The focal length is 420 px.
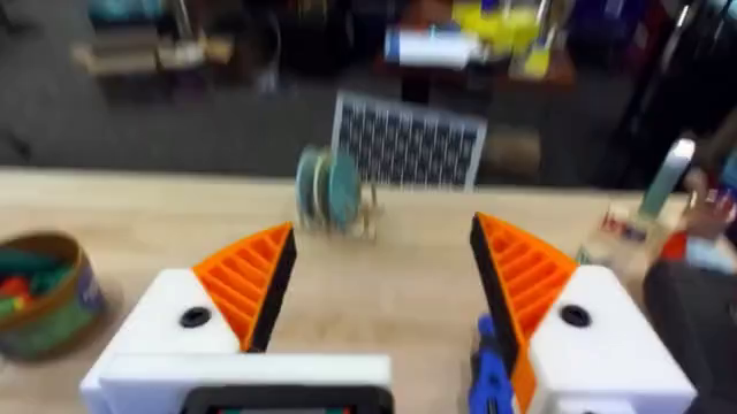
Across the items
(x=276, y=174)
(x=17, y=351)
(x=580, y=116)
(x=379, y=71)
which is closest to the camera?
(x=17, y=351)

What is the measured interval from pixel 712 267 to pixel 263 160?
91.19 inches

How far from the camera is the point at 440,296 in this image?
567mm

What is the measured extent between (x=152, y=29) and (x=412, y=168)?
2.751m

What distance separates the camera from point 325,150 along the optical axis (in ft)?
8.684

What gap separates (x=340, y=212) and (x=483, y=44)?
1.237m

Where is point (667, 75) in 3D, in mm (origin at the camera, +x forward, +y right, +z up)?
(2235, 1564, 670)

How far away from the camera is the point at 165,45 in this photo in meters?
3.306

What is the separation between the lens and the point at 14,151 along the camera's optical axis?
2.619 metres

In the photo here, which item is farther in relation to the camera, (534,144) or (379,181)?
(534,144)

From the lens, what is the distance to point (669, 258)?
60.4 centimetres

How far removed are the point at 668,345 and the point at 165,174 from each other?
8.210 ft

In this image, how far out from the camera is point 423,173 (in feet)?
5.617

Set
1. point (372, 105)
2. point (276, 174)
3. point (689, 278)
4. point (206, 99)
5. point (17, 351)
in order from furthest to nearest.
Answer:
point (206, 99) → point (276, 174) → point (372, 105) → point (689, 278) → point (17, 351)

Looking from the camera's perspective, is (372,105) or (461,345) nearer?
(461,345)

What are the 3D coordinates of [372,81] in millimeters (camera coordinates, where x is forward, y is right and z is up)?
(3456, -8, 985)

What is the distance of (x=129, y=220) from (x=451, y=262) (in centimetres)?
51.8

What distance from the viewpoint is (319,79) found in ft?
11.225

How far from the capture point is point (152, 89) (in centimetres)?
316.9

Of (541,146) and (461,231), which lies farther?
(541,146)

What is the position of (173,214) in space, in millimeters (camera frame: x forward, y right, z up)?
(692, -329, -23)

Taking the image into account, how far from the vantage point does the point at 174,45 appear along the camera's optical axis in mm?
3362

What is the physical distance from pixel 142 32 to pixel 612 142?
11.410 feet
